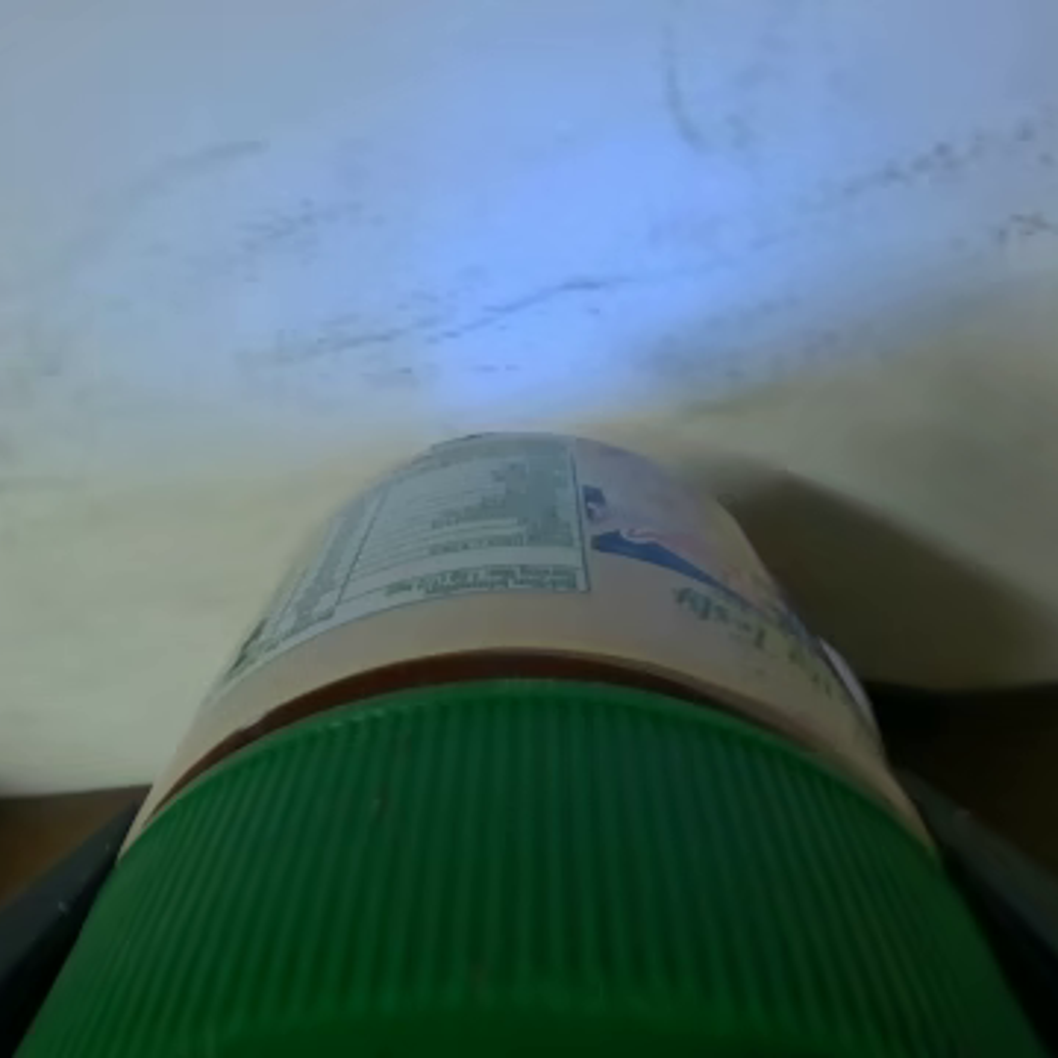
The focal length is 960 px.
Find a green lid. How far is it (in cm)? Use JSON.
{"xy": [521, 868], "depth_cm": 5.1}
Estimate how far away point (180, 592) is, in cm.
23.6
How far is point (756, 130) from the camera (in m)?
0.140
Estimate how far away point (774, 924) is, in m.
0.051
